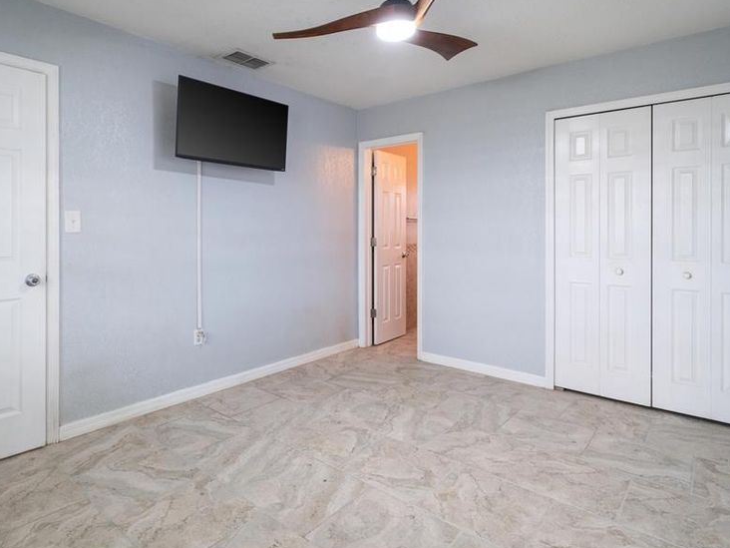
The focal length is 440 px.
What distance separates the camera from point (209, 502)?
2008 mm

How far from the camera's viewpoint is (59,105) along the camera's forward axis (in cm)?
235

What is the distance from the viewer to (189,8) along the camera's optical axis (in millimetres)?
2329

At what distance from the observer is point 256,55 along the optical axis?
2.97 metres

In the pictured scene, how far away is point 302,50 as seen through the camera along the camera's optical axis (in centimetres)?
291

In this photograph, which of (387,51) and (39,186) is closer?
(39,186)

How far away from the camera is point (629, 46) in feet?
9.70

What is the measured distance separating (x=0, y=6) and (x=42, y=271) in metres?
1.41

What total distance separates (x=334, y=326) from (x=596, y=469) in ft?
8.29

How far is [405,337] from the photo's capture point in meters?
5.06

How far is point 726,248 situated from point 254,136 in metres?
3.23

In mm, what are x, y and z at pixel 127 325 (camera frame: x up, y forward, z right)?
(-326, 2766, -1534)

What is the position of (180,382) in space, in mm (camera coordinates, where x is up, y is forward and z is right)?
(-757, 3084, -1312)

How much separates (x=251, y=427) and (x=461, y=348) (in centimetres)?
200

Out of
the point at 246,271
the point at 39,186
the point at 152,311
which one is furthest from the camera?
the point at 246,271

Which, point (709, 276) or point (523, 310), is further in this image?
point (523, 310)

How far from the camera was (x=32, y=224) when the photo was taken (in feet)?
7.57

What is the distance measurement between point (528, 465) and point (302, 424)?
1.31 metres

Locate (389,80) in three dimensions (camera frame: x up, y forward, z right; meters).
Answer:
(1.62, 3.53, 0.20)

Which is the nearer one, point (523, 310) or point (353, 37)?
point (353, 37)

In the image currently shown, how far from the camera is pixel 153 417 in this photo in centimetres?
285

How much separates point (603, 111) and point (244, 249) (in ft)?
9.40

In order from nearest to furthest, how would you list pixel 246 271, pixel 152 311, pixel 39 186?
pixel 39 186
pixel 152 311
pixel 246 271
